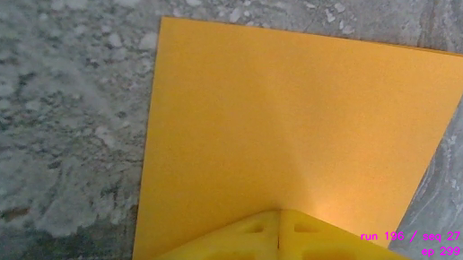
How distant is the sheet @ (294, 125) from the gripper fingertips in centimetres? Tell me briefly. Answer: About 3.2 cm.
